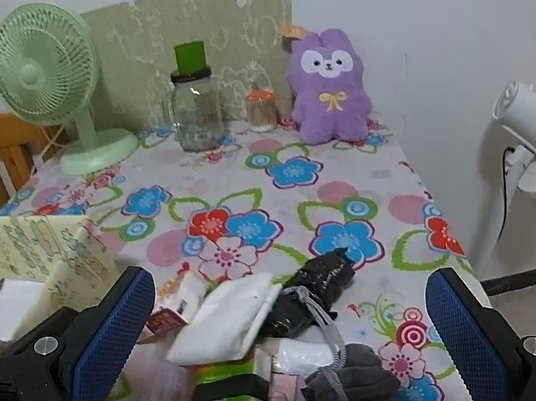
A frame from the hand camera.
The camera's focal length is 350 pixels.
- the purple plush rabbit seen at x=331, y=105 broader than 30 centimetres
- no
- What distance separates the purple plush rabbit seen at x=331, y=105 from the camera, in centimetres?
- 57 centimetres
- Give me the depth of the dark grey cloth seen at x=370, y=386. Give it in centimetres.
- 20 centimetres
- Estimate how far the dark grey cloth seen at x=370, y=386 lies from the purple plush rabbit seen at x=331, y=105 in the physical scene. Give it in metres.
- 0.45 metres
